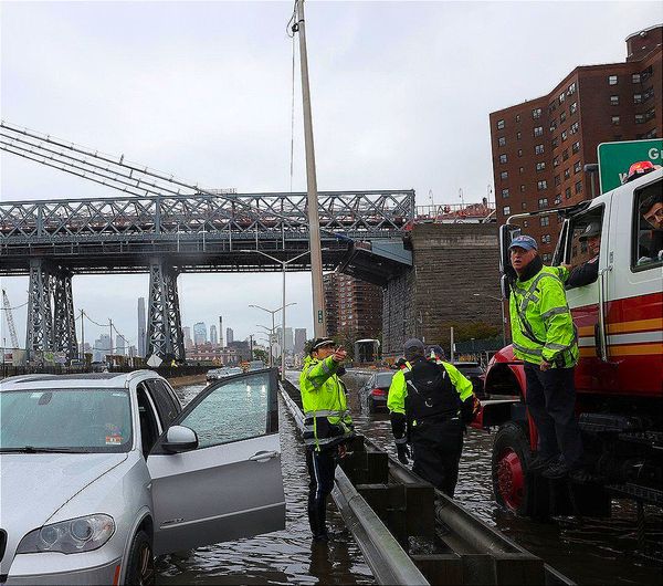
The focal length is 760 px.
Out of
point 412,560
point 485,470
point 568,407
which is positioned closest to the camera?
point 412,560

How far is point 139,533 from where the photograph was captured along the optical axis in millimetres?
4945

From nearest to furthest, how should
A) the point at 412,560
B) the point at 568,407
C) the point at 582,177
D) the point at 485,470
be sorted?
1. the point at 412,560
2. the point at 568,407
3. the point at 485,470
4. the point at 582,177

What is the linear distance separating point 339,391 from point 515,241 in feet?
7.81

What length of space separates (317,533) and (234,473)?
2.03 metres

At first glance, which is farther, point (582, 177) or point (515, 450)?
point (582, 177)

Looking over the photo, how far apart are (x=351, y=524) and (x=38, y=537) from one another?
316cm

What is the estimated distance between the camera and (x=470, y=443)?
15.7m

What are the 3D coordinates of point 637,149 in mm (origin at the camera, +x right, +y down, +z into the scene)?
(3064, -1435, 7578)

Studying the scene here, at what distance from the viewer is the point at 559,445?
6.13m

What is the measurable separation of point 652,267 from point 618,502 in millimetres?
4747

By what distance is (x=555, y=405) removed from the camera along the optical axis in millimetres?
6145

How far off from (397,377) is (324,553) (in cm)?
198

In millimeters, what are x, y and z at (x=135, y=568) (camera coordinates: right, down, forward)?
(-1243, 1747, 4789)

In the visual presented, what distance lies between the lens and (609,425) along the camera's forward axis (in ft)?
19.3

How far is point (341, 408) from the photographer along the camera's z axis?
7.68 m

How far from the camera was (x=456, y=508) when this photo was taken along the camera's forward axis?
6.36m

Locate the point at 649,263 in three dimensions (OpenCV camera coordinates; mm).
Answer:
(2287, -211, 5441)

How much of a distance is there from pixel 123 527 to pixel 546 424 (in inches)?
145

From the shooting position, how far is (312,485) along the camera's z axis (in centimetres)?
756

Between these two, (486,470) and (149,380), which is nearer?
(149,380)

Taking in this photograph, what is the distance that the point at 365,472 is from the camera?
370 inches

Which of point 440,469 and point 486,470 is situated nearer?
point 440,469
